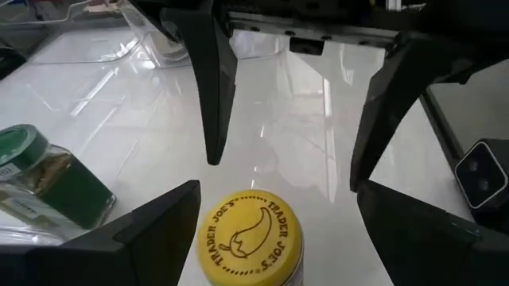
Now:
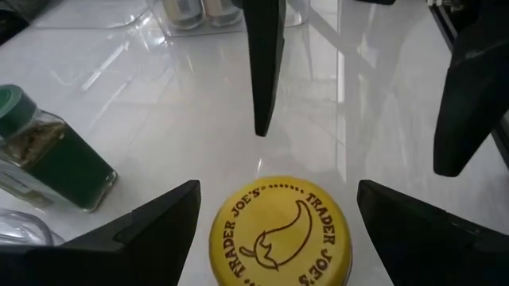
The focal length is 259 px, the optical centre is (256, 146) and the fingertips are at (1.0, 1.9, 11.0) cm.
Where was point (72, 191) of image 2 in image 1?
[77, 215]
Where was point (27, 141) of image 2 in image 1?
[39, 171]
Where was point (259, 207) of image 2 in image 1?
[234, 214]
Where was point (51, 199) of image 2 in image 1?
[57, 223]
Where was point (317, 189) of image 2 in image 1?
[277, 198]
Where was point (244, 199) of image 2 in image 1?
[222, 209]
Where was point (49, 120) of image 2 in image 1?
[58, 152]
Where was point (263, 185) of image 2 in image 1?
[237, 197]
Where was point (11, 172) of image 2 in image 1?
[24, 200]
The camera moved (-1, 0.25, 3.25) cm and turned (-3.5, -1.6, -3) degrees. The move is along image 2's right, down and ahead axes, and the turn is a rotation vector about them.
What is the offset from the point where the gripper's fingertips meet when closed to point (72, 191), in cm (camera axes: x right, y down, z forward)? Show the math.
Same point in image 1: (77, 215)
Lens distortion: small
With the camera's turn undone = (77, 215) rotated by (3.5, 1.6, 3) degrees = (87, 188)
Disparity in x = 87 − 72 = 15 px
Pixels from centre = 87 − 256 = -169 px
Depth = (focal length × move right − pixels from centre × move ahead) ÷ disparity = (259 × (-1) − (-169) × 3.25) ÷ 15 = (-259 − (-549.25)) ÷ 15 = 290.25 ÷ 15 = 19.4 cm
Right of the camera ≈ -14.0 cm
Down from the camera ≈ 3.5 cm
Offset = (right, down, depth) − fingertips = (-14.0, 3.5, 19.4) − (1.0, 1.9, 11.0) = (-15.0, 1.6, 8.4) cm
Between the fingers? no
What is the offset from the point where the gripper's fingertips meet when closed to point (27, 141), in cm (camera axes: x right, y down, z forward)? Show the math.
Same point in image 1: (39, 171)
Lens distortion: small
With the camera's turn undone = (39, 171) rotated by (3.5, 1.6, 3) degrees = (51, 144)
Disparity in x = 51 − 27 = 24 px
Pixels from centre = 51 − 256 = -205 px
Depth = (focal length × move right − pixels from centre × move ahead) ÷ disparity = (259 × (-1) − (-205) × 3.25) ÷ 24 = (-259 − (-666.25)) ÷ 24 = 407.25 ÷ 24 = 17.0 cm
Right of the camera ≈ -15.3 cm
Down from the camera ≈ -0.3 cm
Offset = (right, down, depth) − fingertips = (-15.3, -0.3, 17.0) − (1.0, 1.9, 11.0) = (-16.3, -2.2, 6.0) cm
Between the fingers? no
